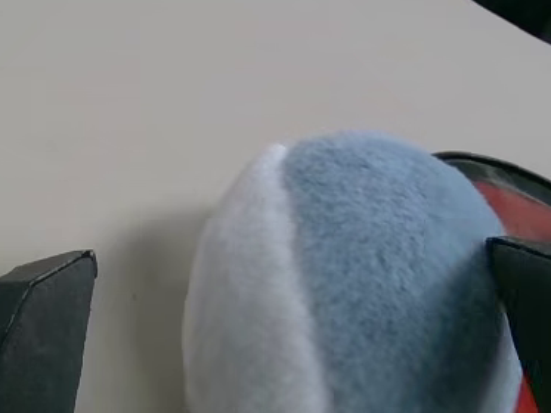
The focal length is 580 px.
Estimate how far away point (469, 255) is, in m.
0.100
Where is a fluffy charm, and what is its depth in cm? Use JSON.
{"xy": [355, 368], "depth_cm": 8.6}
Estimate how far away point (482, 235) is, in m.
0.105
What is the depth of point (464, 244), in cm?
10.1
